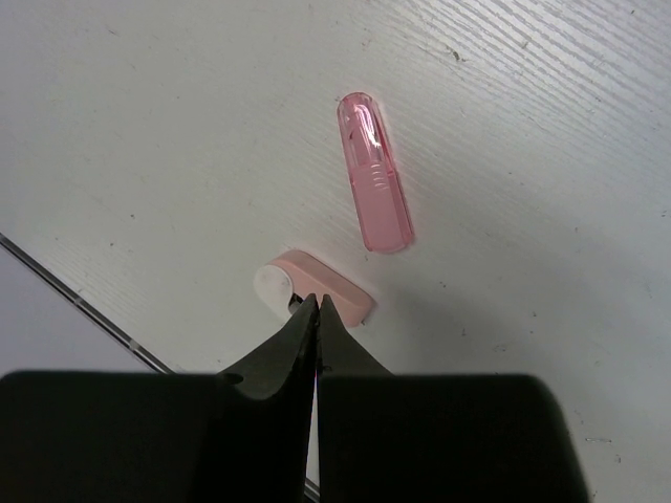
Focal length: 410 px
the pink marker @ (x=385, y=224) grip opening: 2.5 cm
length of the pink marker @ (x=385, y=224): 8.6 cm
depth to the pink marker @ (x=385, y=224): 22.0 cm
